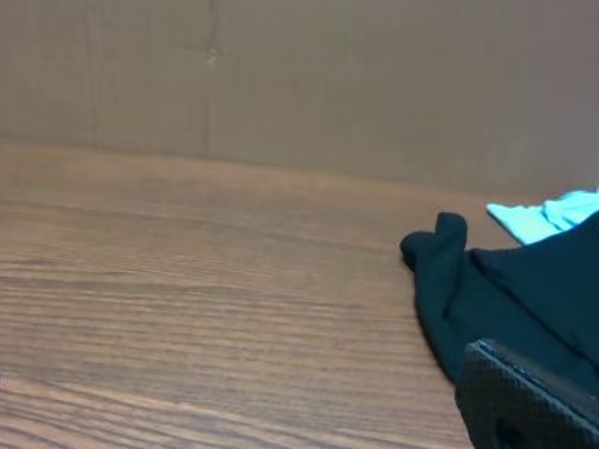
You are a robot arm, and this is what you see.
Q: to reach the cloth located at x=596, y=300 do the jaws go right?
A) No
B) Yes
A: B
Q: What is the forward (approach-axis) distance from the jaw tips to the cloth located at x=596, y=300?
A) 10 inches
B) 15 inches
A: A
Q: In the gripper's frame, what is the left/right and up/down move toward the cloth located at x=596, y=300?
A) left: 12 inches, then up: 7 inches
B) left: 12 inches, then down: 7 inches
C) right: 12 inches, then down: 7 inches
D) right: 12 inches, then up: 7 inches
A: C
